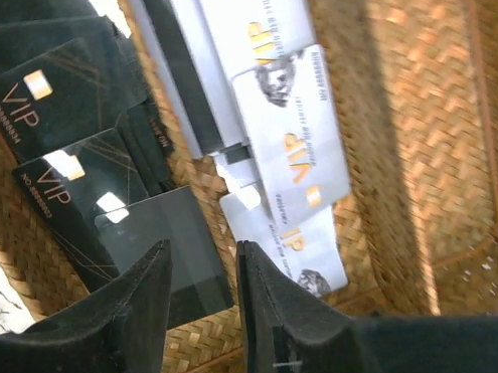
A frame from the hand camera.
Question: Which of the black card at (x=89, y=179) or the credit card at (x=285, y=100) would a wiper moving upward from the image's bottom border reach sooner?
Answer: The black card.

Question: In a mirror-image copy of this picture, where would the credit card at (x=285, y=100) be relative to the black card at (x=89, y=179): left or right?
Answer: Left.

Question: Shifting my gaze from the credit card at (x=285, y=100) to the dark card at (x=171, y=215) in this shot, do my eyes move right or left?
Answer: Left.

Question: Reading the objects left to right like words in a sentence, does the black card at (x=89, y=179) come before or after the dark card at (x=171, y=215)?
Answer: Before.

